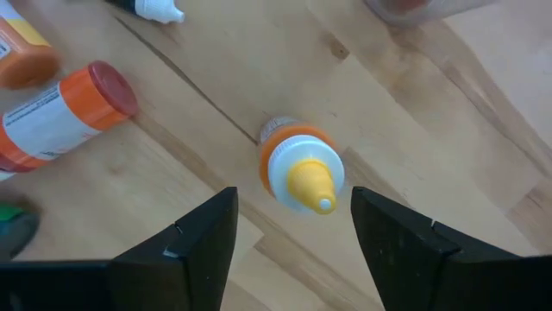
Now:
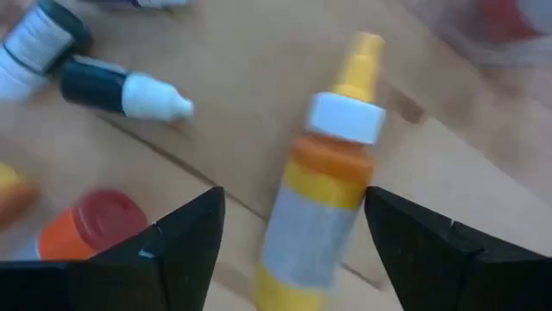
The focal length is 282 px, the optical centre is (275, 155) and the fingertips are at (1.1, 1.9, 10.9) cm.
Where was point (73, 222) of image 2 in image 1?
[89, 74]
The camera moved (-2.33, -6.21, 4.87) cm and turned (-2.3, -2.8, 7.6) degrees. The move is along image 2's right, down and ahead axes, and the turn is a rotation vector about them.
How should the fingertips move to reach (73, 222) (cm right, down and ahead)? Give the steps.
In image 1: (89, 74)
Lens distortion: small
With the camera's turn undone = (89, 74) rotated by (2.3, 2.8, -7.6) degrees = (97, 88)
Disparity in y = 88 − 222 = -134 px
Pixels from centre = 88 − 155 = -67 px
Depth = (focal length × move down − pixels from centre × move ahead) ÷ disparity = (282 × (-6.21) − (-67) × 4.87) ÷ (-134) = (-1751.22 − (-326.29)) ÷ (-134) = -1424.93 ÷ (-134) = 10.6 cm
Right of the camera = (x − centre x) × depth ÷ focal length = (73 − 275) × 10.6 ÷ 282 = -7.6 cm
Down from the camera = (y − centre y) × depth ÷ focal length = (222 − 155) × 10.6 ÷ 282 = 2.5 cm
From the fingertips = (right, down, depth) − fingertips = (-7.6, 2.5, 10.6) − (1.1, 1.9, 10.9) = (-8.7, 0.6, -0.3) cm
If I closed now, would that point be between the fingertips? no
